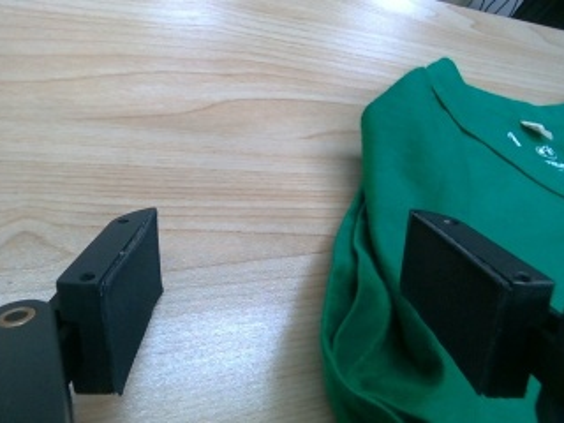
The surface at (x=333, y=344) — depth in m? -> ~0.092 m
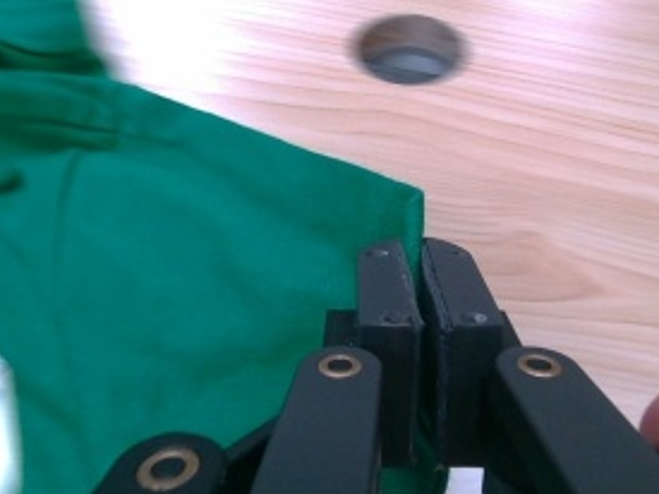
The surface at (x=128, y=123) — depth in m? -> ~0.202 m
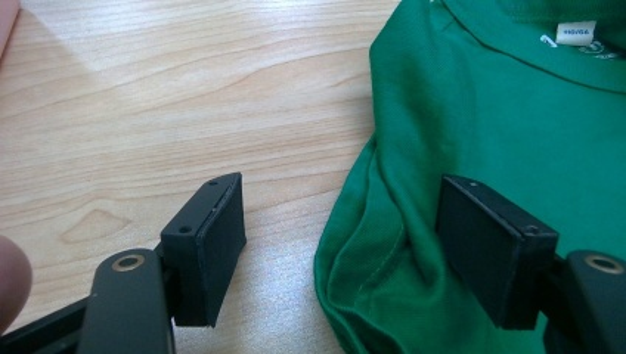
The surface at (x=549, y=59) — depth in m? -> ~0.147 m
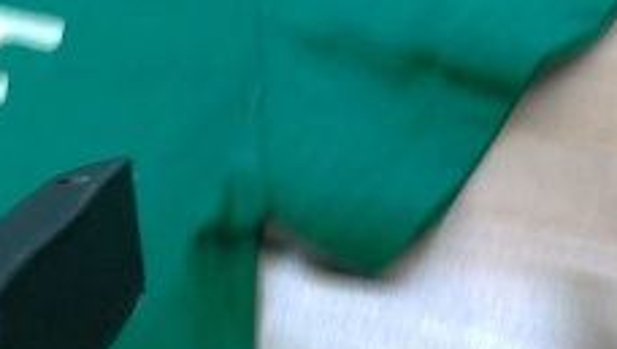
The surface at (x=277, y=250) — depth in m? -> ~0.126 m
